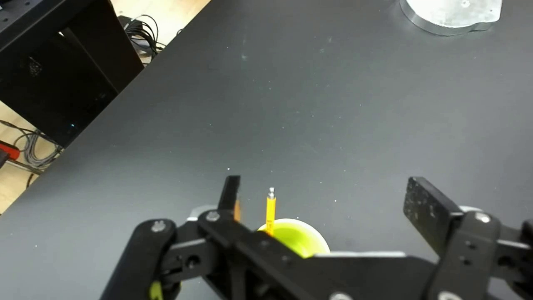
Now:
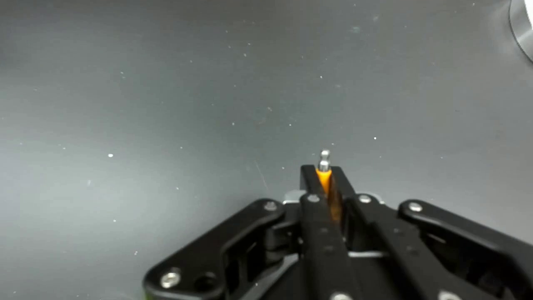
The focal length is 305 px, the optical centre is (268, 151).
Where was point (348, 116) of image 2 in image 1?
[340, 98]
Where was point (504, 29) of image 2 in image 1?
[401, 17]
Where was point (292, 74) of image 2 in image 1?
[300, 88]
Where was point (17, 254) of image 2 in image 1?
hidden
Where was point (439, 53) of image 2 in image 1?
[373, 45]
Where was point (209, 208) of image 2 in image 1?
[292, 174]
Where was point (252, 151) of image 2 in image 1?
[300, 136]
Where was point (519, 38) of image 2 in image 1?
[412, 19]
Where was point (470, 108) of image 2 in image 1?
[402, 68]
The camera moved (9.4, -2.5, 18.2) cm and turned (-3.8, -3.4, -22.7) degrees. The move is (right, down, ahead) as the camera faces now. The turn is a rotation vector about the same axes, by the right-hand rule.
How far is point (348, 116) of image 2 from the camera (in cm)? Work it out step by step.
In image 1: (340, 98)
Lens distortion: small
Without the rotation = (340, 98) rotated by (3.8, 3.4, 22.7) degrees = (379, 113)
Disparity in x = 379 - 348 = 31 px
Pixels from centre = 379 - 268 = 111 px
Depth = (focal length × move right - pixels from centre × move ahead) / disparity = (305 × 9.4 - 111 × 18.2) / 31 = (2867 - 2020.2) / 31 = 846.8 / 31 = 27.3 cm
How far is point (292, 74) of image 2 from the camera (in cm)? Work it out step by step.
In image 1: (300, 88)
Lens distortion: small
Without the rotation = (300, 88) rotated by (3.8, 3.4, 22.7) degrees = (345, 88)
Disparity in x = 345 - 292 = 53 px
Pixels from centre = 345 - 268 = 77 px
Depth = (focal length × move right - pixels from centre × move ahead) / disparity = (305 × 9.4 - 77 × 18.2) / 53 = (2867 - 1401.4) / 53 = 1465.6 / 53 = 27.7 cm
